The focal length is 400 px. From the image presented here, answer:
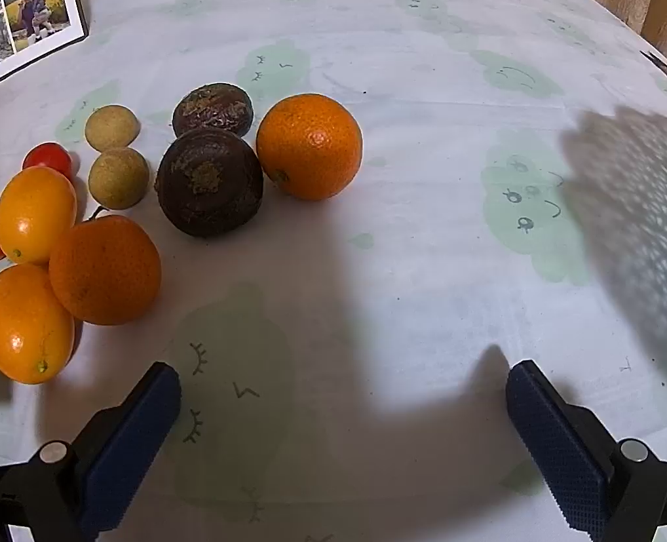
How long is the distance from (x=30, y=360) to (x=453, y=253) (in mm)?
146

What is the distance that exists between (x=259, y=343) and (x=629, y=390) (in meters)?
0.124

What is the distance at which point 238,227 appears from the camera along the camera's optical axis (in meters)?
0.147

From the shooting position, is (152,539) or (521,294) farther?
(521,294)

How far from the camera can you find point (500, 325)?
0.397ft

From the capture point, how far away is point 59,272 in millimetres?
102

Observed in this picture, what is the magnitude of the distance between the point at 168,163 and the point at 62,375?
8.6cm

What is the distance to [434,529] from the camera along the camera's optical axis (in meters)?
0.089

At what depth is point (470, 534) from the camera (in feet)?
0.285

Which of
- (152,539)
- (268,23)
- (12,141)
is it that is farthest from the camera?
(268,23)

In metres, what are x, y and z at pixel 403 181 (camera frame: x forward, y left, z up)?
(0.158, -0.028, 0.036)

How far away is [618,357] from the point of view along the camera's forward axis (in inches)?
4.37

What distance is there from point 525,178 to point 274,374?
13.0cm

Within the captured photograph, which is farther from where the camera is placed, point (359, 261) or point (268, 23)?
point (268, 23)

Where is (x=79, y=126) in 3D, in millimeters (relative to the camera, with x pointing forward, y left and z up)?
(199, 155, 86)

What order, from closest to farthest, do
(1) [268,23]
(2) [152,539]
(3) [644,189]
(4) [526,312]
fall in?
(2) [152,539], (4) [526,312], (3) [644,189], (1) [268,23]

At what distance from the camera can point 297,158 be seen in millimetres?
133

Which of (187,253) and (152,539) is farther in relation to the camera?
(187,253)

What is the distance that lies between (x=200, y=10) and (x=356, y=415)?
35.0cm

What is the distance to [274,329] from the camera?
0.124 m

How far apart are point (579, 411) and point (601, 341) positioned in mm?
53

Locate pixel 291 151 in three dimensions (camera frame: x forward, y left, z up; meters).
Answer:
(0.132, 0.014, 0.040)

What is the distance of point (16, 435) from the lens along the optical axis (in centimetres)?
10.1
